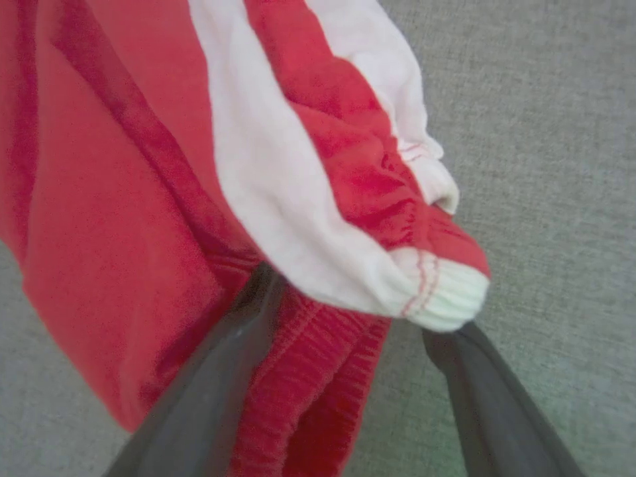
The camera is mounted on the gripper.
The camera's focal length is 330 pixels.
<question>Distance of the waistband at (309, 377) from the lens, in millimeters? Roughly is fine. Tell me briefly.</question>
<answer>Roughly 95 mm from the viewpoint.</answer>
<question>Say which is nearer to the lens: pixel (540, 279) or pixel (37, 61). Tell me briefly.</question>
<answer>Pixel (540, 279).</answer>
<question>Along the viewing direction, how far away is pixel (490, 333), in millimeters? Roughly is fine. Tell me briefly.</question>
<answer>Looks like 91 mm.</answer>
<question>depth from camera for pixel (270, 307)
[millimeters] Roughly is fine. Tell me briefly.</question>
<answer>Looks like 87 mm.</answer>
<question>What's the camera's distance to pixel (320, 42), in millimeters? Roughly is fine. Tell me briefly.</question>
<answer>Pixel (320, 42) sits about 106 mm away.</answer>
